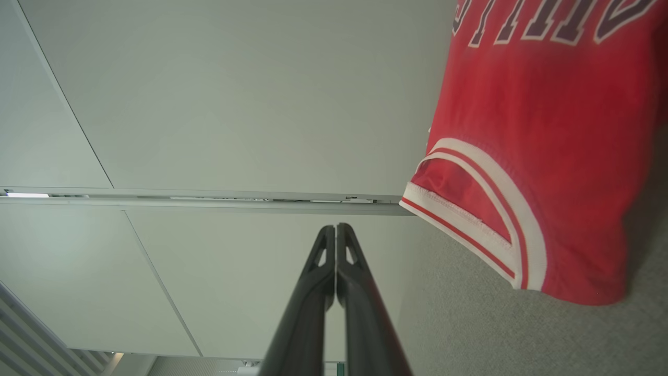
> how far away is the spot at pixel <608, 276> from the camera in this shot
Answer in meters. Leave out the unit.
0.127
> Please report the distance between the lens and the spot at pixel <526, 124>. Answer in meters. Leave out the unit.
0.135
> Depth reading at the spot at pixel <553, 254>? Answer in meters. Leave out the unit.
0.140
> Need to know the nearer one: the spot at pixel <546, 112> or the spot at pixel <438, 180>.
spot at pixel <546, 112>
